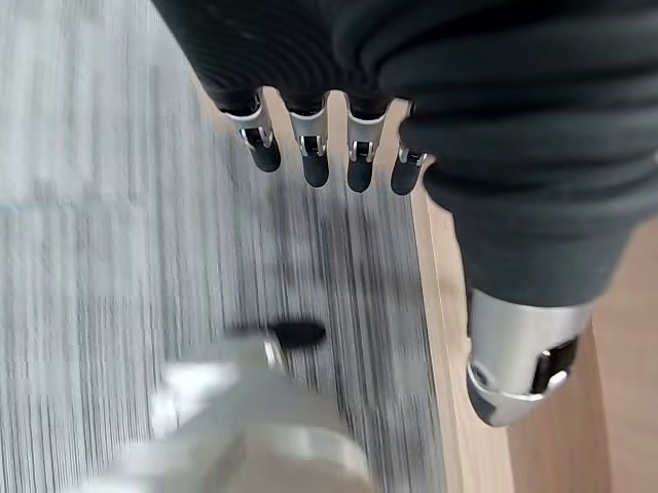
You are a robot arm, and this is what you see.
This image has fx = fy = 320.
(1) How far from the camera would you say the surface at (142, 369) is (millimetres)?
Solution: Somewhere near 560 mm.
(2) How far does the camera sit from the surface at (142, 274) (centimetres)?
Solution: Around 57.4 cm.
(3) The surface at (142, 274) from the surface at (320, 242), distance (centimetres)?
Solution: Looks like 32.9 cm.
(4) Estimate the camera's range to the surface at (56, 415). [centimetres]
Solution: 52.8 cm.
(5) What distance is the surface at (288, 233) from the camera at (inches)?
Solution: Maybe 25.0 in.
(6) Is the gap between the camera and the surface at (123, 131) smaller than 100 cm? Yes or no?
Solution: Yes
